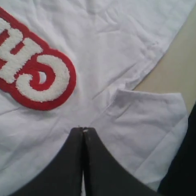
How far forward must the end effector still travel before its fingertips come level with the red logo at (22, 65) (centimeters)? That'd be 15.7 cm.
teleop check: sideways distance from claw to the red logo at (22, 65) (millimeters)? Probably 80 mm left.
